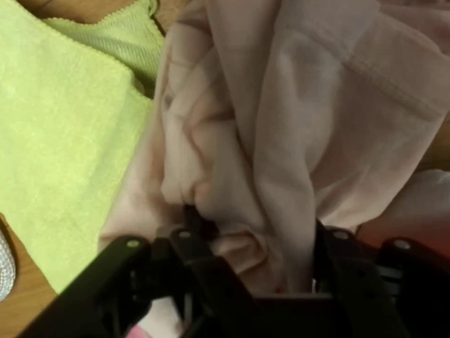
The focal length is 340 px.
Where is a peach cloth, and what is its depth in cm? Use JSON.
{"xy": [289, 136], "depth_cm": 12.8}
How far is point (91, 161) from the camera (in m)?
0.20
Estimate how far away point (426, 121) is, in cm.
13.8
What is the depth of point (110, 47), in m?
0.18
